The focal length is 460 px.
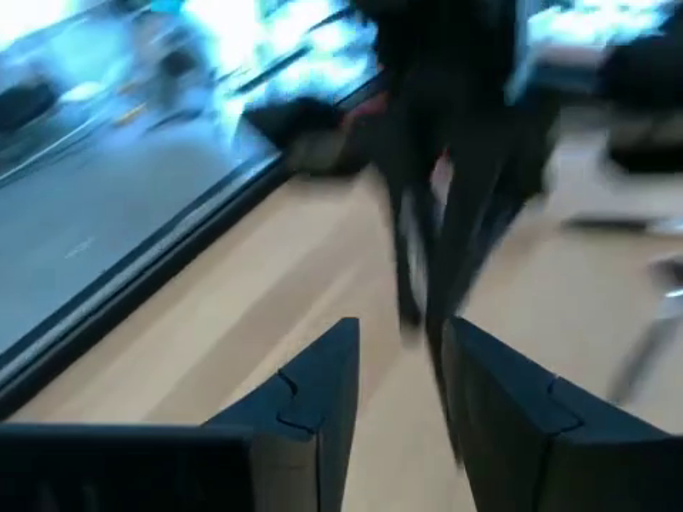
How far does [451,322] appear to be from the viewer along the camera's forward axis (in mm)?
106

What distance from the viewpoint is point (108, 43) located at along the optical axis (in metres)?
2.960

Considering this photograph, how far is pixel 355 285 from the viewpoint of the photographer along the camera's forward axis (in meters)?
0.409

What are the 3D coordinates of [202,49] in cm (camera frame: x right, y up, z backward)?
(-82.6, 123.6, -279.1)

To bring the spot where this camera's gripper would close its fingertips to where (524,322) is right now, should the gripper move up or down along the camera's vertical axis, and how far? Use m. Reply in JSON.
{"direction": "down", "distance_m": 0.031}

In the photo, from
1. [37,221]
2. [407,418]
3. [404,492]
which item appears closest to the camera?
[404,492]

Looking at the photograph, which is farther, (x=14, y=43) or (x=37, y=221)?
(x=14, y=43)

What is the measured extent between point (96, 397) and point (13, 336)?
1592mm

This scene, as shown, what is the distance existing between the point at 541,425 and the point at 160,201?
2249 millimetres

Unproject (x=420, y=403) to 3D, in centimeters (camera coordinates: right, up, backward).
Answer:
(5.5, -10.3, -31.7)

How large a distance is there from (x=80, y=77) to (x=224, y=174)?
147.7 centimetres

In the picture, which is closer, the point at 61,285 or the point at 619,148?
the point at 619,148

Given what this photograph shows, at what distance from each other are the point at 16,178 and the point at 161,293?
105.29 inches

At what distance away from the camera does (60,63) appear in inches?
111.68

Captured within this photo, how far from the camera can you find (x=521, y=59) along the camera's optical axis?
17.2cm

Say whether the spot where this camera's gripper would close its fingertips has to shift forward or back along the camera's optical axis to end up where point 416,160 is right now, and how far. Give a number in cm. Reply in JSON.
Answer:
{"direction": "forward", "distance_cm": 7.1}

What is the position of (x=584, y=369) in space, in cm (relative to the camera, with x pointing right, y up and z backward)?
(16.8, -7.9, -31.0)

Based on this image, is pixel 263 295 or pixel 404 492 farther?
pixel 263 295

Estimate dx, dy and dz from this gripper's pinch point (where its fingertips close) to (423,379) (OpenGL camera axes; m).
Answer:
(0.045, -0.069, -0.221)

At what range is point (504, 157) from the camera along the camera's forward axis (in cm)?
15.8

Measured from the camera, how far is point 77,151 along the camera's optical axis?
266.7 centimetres

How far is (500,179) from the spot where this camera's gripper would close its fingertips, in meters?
0.088

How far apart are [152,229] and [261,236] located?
1650mm

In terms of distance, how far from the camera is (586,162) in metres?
0.471

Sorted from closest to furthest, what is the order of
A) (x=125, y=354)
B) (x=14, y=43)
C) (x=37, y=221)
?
(x=125, y=354), (x=37, y=221), (x=14, y=43)

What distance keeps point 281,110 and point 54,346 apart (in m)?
0.327

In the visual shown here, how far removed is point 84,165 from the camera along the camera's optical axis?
2529 millimetres
